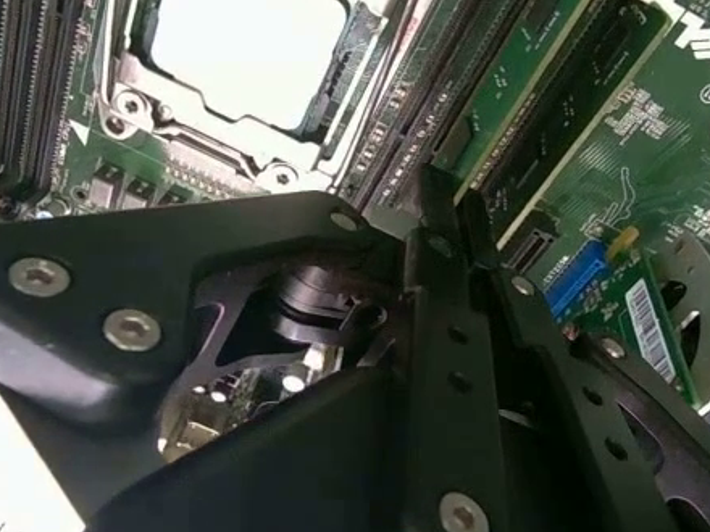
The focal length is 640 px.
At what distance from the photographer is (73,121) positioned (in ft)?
0.630

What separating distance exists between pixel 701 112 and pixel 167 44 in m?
0.138

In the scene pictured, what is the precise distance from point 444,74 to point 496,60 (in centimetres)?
1.4

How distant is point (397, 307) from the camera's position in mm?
108

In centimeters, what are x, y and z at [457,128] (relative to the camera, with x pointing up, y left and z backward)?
(3.7, -2.8, -16.9)

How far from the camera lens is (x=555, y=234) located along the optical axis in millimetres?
181

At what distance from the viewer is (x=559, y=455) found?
0.087 m

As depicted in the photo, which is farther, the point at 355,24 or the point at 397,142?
the point at 397,142

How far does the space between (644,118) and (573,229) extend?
0.126 feet

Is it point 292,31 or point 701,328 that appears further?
point 292,31

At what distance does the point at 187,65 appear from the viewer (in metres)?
0.167

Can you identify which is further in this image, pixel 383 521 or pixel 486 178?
pixel 486 178

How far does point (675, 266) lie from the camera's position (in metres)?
0.151

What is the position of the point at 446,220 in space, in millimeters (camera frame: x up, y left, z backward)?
(10, -20, -141)

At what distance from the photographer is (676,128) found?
6.31 inches

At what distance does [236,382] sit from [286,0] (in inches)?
5.79

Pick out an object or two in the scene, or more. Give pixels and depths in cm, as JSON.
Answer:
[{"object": "socket", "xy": [260, 16], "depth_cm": 15.6}]

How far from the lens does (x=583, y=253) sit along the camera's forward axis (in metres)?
0.187
